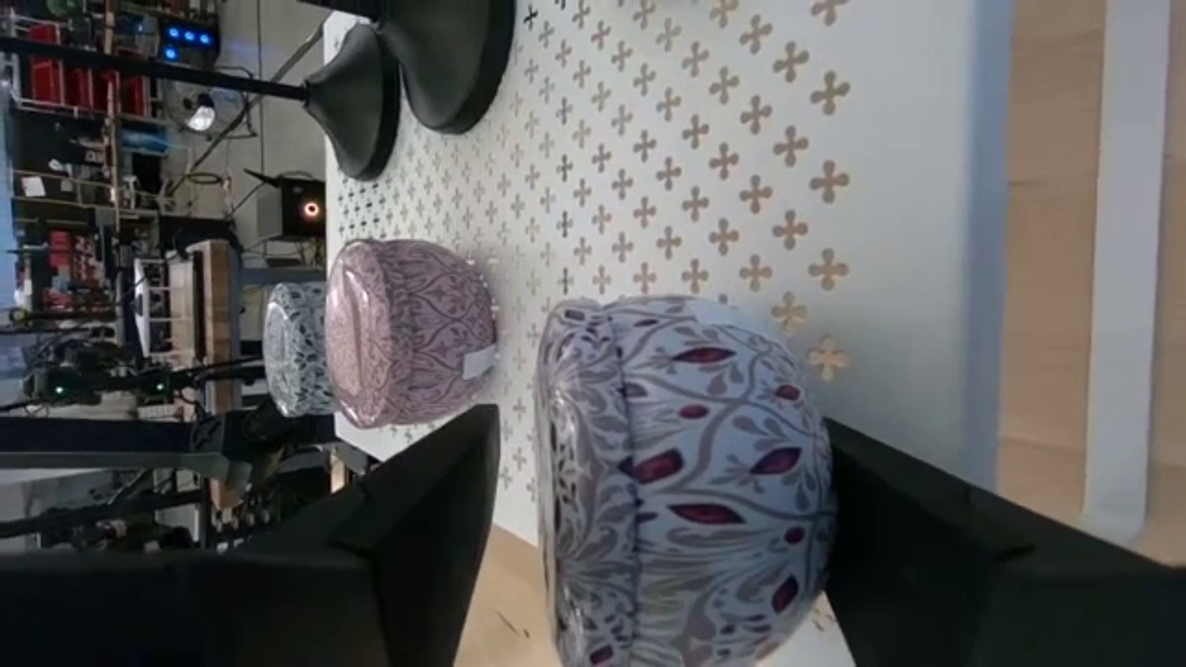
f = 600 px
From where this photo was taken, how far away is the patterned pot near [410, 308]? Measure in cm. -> Seen from the camera, the patterned pot near [410, 308] lies at a depth of 17.5 centimetres.
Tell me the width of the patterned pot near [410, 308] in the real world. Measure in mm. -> The width of the patterned pot near [410, 308] is 57 millimetres.
